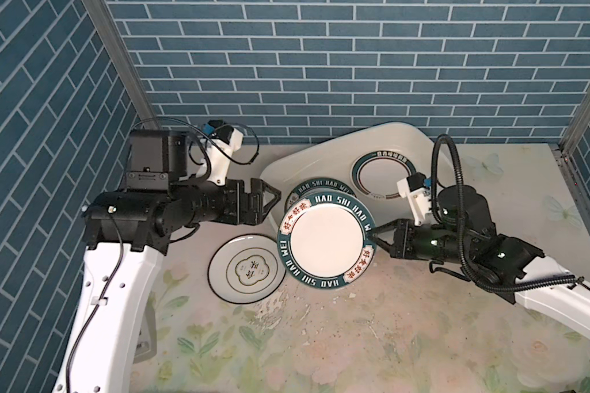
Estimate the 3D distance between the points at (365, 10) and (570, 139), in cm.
72.4
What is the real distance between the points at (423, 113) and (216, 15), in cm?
58.7
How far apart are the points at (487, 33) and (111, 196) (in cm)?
87.4
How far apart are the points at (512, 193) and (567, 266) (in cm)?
22.9
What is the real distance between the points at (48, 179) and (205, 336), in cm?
42.9
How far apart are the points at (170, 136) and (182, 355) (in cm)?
54.6
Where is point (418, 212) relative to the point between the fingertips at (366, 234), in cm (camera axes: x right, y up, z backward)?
8.5, 4.3, 5.5
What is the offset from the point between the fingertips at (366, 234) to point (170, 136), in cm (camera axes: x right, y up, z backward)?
-25.0, 14.9, 24.7
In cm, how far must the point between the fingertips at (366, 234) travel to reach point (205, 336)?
41.8
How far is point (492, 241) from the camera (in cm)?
61.7
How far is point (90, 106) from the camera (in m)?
0.925
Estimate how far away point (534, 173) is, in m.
1.200
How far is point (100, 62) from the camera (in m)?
0.983
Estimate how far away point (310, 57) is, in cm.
104.9
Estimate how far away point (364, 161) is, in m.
1.187
